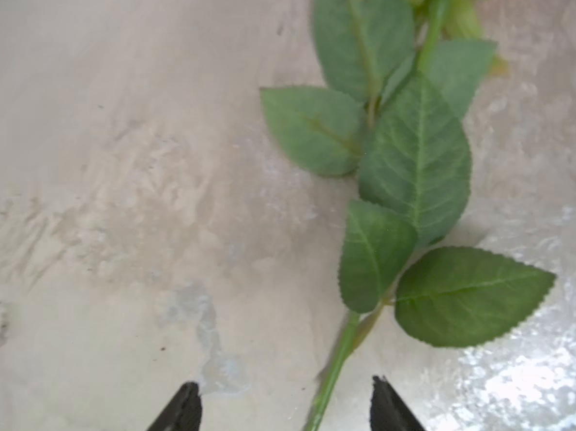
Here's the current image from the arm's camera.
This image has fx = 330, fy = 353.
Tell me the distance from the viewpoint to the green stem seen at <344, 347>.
Around 142 mm
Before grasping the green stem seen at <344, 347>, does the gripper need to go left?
No
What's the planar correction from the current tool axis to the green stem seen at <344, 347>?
Right: 27 mm; down: 23 mm
